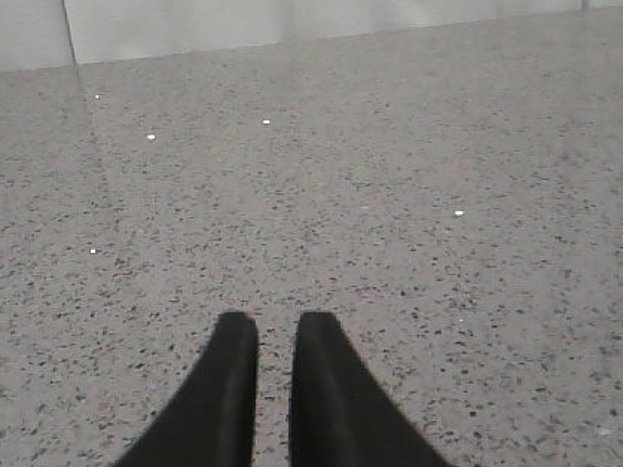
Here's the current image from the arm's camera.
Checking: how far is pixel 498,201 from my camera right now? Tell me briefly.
Pixel 498,201 sits 34.1 cm from the camera.
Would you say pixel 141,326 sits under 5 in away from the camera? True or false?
False.
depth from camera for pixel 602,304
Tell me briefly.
The camera is separated from pixel 602,304 by 26.9 cm.
